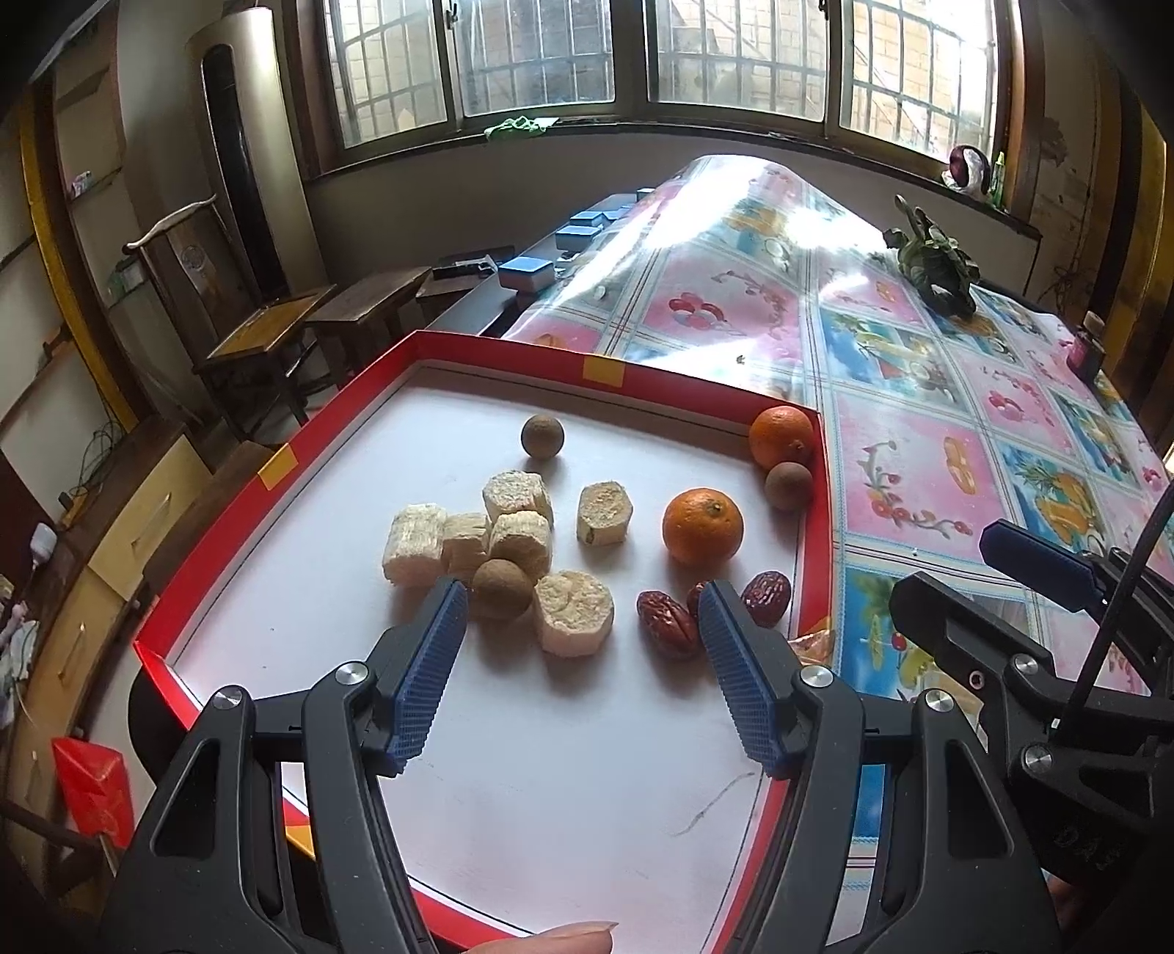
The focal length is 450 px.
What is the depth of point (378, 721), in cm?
6.7
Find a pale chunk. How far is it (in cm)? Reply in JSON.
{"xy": [413, 555], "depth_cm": 15.8}
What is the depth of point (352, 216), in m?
1.407
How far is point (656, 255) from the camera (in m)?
0.357
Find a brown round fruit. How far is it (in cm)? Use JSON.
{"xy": [789, 481], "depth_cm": 19.2}
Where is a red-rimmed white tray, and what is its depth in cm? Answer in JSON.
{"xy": [569, 789], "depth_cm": 12.3}
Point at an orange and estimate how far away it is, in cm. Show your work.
Pixel: (703, 528)
Edges: (662, 526), (743, 526)
Span in the image = 743 - 662 = 81 px
Real span ~ 3.3 cm
Depth = focal length * real span / span in the image = 450 * 3.3 / 81 = 18.3 cm
